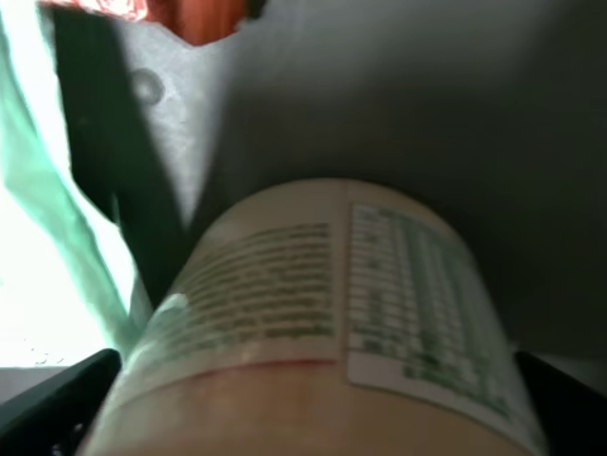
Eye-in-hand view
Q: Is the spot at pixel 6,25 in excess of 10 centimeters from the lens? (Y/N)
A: N.
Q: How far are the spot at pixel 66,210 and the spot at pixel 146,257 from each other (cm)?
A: Estimated: 2.2 centimeters.
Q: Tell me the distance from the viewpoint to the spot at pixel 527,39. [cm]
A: The camera is 6.7 centimeters from the spot at pixel 527,39.
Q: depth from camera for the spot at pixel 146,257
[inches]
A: 4.0 inches, roughly.
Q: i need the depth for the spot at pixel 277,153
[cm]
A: It's roughly 8.4 centimeters from the lens.
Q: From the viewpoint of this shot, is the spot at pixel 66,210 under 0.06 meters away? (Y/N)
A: N.
